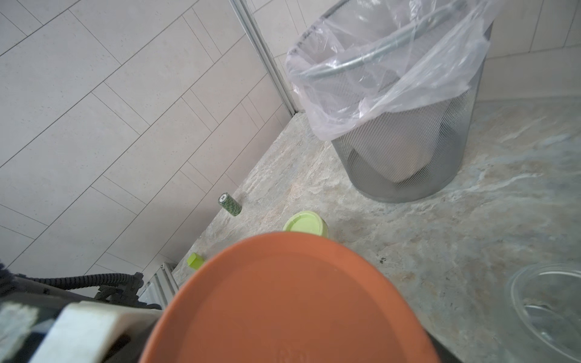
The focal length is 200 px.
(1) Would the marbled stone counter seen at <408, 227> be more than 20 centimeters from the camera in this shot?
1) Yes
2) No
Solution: 1
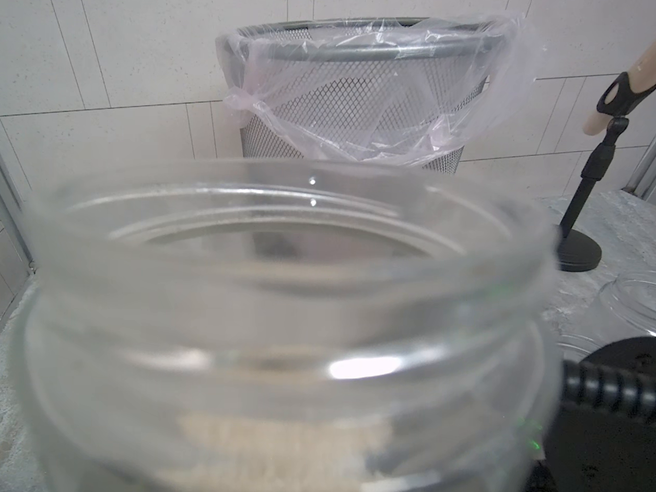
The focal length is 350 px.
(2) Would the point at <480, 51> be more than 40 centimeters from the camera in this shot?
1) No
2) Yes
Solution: 1
